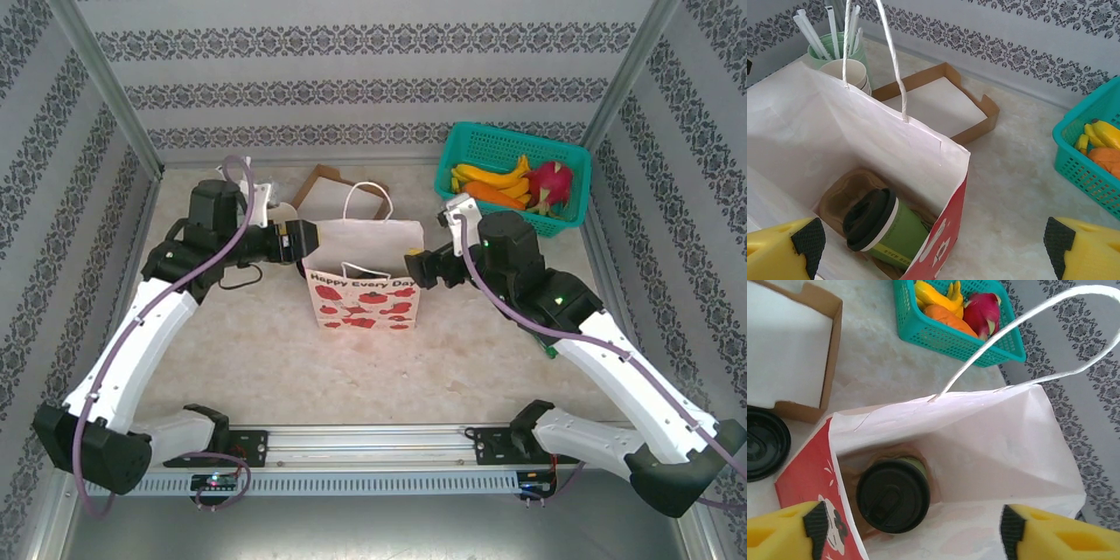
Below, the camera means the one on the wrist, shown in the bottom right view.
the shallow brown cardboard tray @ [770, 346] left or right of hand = left
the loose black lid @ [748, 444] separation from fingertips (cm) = 29.1
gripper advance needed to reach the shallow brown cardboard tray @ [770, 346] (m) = 0.310
